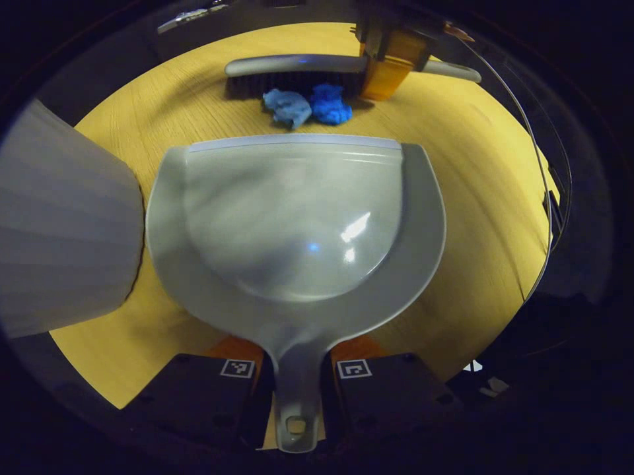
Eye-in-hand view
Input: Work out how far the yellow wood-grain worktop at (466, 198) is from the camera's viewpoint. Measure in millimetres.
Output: About 180 millimetres.
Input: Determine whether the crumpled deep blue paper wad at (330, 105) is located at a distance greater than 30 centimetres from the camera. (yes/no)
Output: no
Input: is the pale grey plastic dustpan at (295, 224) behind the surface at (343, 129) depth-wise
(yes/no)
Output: no
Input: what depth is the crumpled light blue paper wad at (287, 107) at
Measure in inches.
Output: 6.0 inches.
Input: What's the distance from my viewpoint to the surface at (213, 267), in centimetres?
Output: The depth is 14.0 centimetres.
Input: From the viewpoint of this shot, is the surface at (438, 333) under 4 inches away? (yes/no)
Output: no
